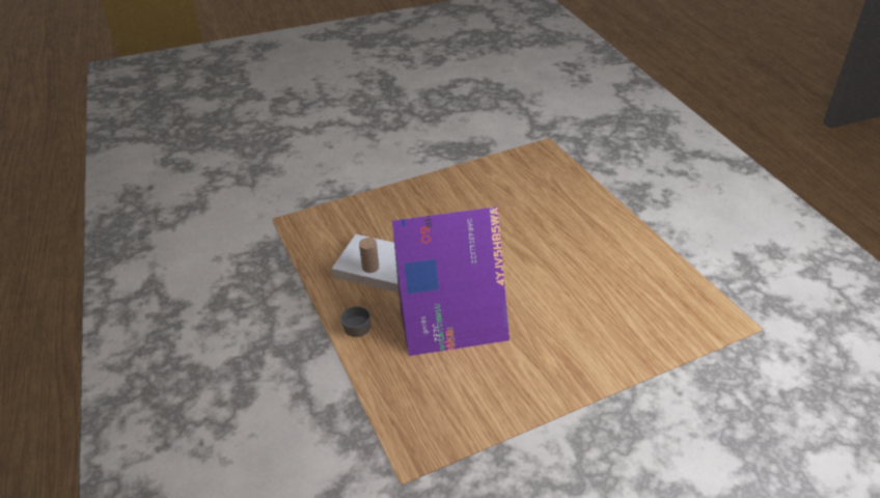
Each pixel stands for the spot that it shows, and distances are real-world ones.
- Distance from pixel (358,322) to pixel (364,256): 7.4 cm
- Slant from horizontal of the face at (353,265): 0°
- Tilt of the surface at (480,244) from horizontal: 63°
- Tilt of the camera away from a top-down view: 50°
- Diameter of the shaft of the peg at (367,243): 2.0 cm
